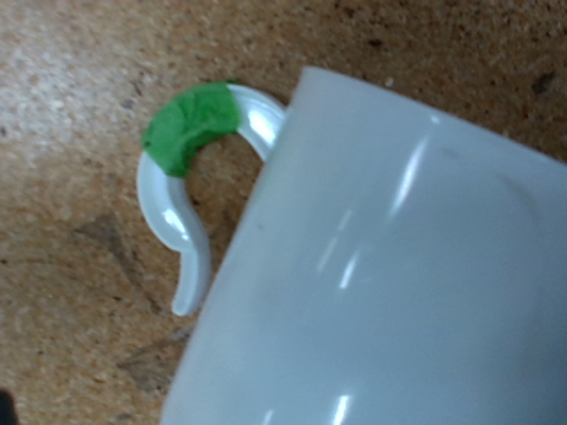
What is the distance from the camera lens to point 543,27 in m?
0.136

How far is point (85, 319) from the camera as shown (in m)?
0.133

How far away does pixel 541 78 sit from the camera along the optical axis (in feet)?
0.454

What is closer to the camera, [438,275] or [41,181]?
[438,275]

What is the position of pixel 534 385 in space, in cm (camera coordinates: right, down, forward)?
(3.3, 2.4, 7.6)

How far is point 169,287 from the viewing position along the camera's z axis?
0.441ft

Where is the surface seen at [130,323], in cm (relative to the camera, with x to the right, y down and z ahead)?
(-4.0, 2.8, 13.5)

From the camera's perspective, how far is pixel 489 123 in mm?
139

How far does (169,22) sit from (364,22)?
0.045 m

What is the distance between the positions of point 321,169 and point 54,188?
74 mm

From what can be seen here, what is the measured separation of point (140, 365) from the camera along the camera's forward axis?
0.451 feet

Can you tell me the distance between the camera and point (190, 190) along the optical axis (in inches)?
5.16

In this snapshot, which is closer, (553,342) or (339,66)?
(553,342)

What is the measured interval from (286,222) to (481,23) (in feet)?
0.269

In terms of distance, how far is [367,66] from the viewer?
131mm

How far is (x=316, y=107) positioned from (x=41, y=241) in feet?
0.259

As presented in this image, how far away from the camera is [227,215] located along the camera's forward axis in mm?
133

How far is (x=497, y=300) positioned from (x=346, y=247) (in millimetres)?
21

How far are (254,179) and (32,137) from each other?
0.051 m

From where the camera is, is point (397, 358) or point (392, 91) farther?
point (392, 91)

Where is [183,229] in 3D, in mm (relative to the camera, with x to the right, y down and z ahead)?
(-25, 4, 125)
